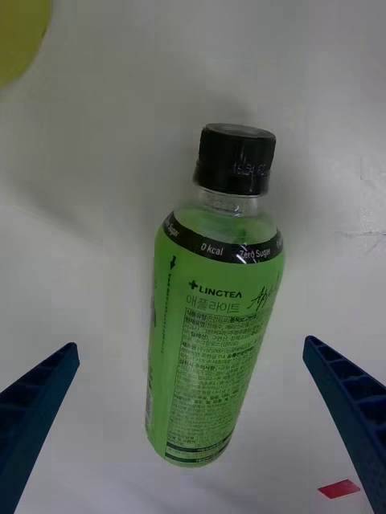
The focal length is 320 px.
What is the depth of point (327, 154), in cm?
14.8
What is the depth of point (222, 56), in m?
0.139
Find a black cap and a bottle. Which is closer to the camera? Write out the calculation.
Black cap: pixel (236, 158), depth ≈ 11.4 cm
Bottle: pixel (214, 337), depth ≈ 13.8 cm
Comparison: 11.4 < 13.8
Closer: black cap
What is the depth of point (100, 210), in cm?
19.3
